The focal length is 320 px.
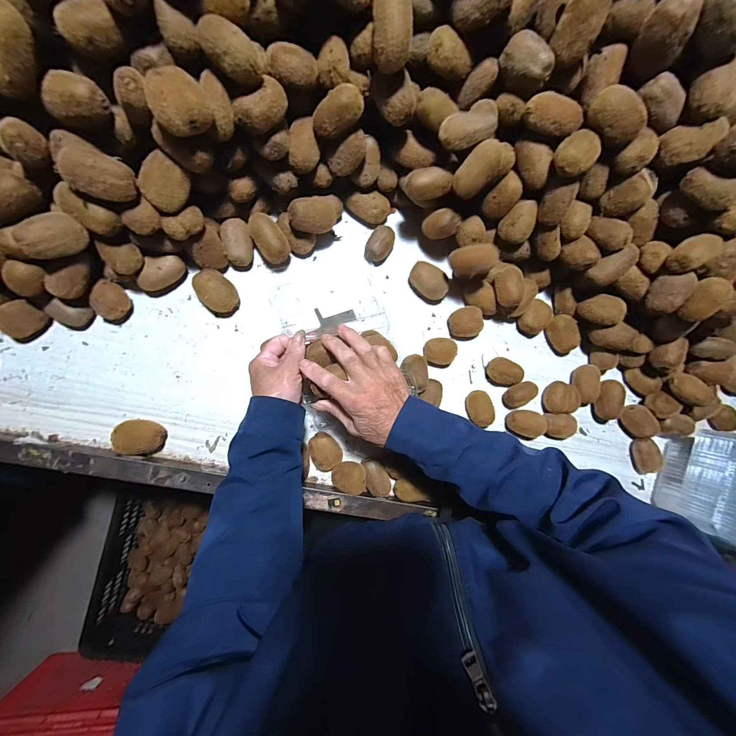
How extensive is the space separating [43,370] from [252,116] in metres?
0.468

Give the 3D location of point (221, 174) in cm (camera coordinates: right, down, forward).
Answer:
(-19.8, -26.1, 42.6)

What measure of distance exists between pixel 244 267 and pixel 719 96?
621 mm

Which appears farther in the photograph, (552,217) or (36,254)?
(552,217)

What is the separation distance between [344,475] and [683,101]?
0.637 meters

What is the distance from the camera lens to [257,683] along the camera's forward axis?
0.716 feet

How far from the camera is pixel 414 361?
0.502m

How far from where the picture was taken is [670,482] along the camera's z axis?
22.59 inches

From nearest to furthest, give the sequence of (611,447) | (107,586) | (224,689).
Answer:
(224,689) < (611,447) < (107,586)

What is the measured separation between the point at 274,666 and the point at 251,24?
633 mm

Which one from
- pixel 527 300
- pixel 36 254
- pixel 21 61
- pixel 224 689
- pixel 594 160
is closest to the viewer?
pixel 224 689

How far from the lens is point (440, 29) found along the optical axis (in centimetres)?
37.4

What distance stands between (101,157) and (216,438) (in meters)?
0.376

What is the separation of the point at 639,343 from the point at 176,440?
2.513ft

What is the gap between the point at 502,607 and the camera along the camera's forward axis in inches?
9.30

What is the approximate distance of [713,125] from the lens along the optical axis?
374 mm

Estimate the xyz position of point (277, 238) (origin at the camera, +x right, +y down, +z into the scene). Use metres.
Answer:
(-0.136, -0.195, 0.473)

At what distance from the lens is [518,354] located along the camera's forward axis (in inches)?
22.46

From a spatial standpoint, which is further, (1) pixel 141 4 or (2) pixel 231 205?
(2) pixel 231 205

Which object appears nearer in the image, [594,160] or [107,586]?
[594,160]

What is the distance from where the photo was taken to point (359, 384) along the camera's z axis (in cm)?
37.9

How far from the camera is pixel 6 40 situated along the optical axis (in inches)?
11.47

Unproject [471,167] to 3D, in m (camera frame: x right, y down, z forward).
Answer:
(0.136, -0.263, 0.415)
